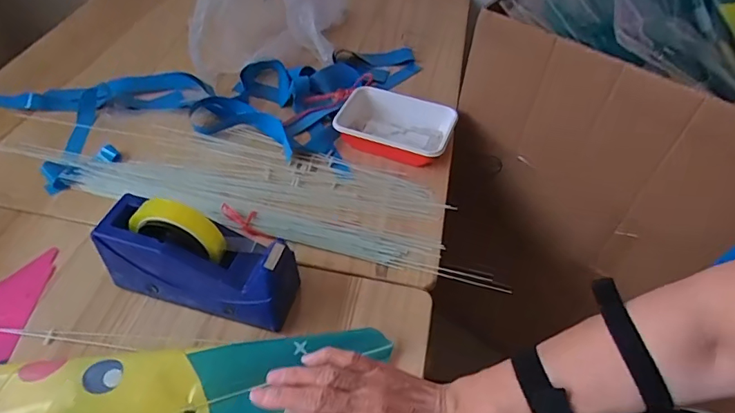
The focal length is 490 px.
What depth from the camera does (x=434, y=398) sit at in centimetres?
39.8

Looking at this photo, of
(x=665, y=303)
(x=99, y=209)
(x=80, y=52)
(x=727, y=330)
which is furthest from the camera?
(x=80, y=52)

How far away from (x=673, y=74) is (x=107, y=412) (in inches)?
26.43

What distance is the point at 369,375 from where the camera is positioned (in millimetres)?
394

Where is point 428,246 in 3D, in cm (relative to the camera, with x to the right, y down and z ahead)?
(7.7, 5.0, 61.4)

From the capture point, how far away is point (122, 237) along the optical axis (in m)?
0.491

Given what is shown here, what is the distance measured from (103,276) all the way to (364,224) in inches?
12.48

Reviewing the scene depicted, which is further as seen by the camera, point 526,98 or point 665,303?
point 526,98

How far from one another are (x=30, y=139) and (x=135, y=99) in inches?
6.25

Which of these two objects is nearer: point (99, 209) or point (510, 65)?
point (99, 209)

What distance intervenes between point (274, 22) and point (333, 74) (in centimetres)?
19.0

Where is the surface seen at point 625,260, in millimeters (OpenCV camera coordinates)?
(373, 77, 702)

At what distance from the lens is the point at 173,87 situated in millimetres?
804

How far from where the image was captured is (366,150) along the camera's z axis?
72.2cm

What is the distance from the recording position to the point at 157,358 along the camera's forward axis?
0.484m

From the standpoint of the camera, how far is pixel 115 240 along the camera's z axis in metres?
0.493

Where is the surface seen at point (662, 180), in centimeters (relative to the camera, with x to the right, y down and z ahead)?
(36.0, -3.2, 59.3)

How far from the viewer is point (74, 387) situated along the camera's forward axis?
46.4 cm

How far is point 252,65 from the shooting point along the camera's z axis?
85.0cm

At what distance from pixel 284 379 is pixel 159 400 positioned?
0.166 m

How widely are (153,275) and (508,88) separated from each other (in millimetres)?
573

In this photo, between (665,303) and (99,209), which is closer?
(665,303)

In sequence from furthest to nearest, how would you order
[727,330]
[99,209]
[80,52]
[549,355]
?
[80,52], [99,209], [549,355], [727,330]
